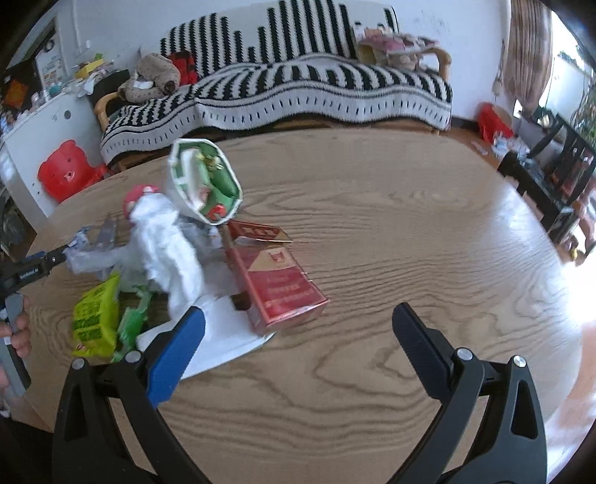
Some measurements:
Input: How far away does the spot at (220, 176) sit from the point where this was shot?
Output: 21.2 centimeters
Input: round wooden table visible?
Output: yes
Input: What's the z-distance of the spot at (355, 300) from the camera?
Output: 18.4 centimeters
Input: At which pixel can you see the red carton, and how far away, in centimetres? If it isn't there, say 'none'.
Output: (279, 282), 16.1 centimeters
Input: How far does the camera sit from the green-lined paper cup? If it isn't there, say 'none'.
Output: 19.5 centimeters
